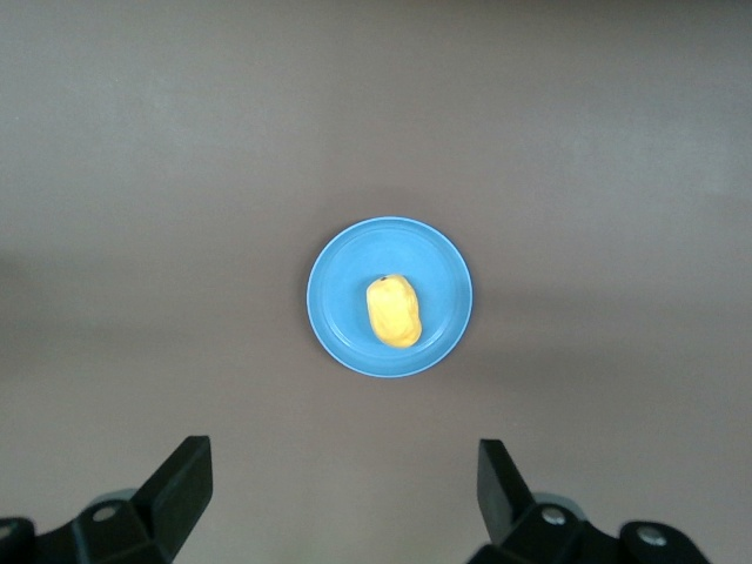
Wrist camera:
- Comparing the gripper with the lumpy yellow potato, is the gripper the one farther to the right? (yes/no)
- No.
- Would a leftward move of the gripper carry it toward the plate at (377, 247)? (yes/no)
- No.
